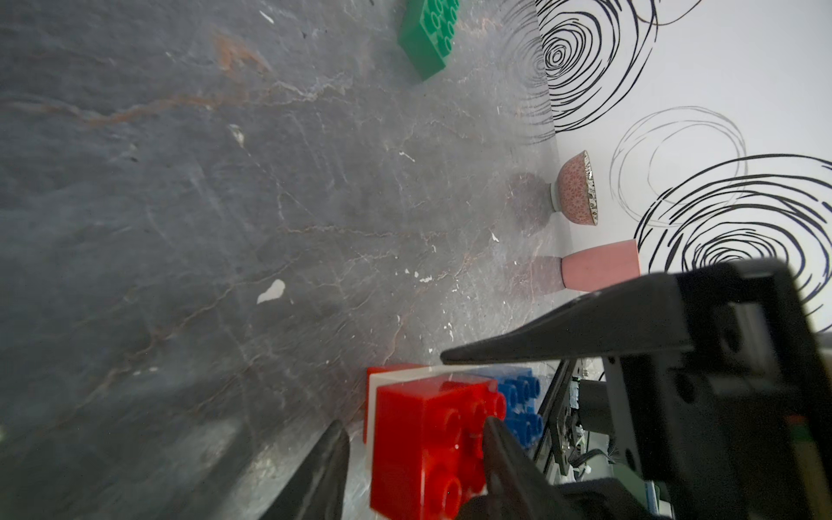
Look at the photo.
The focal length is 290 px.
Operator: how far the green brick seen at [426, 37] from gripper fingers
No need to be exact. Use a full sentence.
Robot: Right now, the green brick seen at [426, 37] is 8in from the gripper tips.
